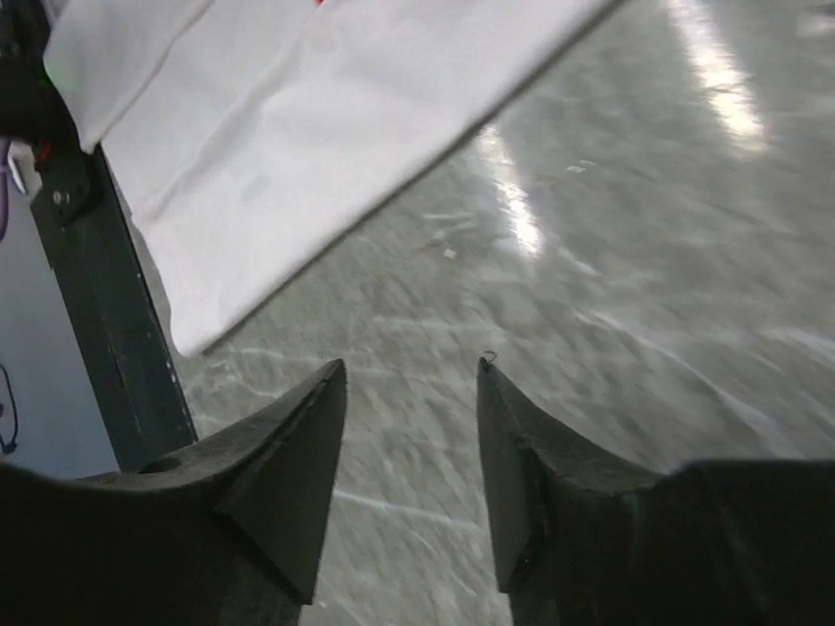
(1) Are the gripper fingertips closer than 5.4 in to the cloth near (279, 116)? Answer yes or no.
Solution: no
